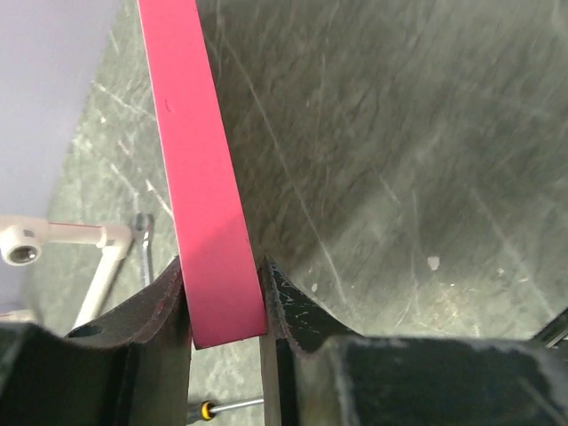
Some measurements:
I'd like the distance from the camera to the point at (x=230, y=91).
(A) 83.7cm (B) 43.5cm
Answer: B
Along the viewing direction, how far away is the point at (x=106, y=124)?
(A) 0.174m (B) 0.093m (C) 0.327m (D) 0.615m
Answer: D
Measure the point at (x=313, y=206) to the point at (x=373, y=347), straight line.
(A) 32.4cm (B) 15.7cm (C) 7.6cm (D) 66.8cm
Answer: A
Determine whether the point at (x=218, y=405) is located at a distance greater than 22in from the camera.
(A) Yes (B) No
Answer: B
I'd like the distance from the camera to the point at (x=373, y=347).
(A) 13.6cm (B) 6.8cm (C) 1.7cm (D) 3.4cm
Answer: D
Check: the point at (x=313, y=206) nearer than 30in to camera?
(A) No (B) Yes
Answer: B
